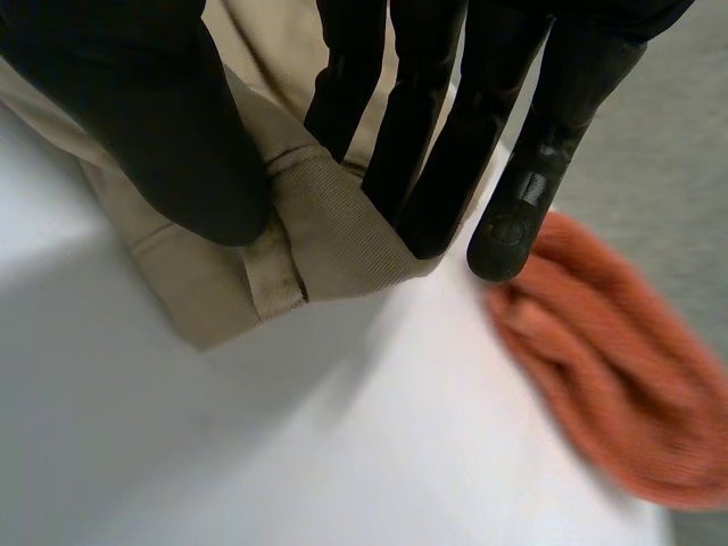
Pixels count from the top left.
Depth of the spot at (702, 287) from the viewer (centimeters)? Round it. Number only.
59

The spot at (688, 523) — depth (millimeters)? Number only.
733

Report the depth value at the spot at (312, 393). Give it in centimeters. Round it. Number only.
17

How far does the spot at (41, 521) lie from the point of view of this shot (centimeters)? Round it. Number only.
10

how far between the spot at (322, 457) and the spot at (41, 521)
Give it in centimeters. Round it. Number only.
8

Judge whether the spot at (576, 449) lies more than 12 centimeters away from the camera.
Yes

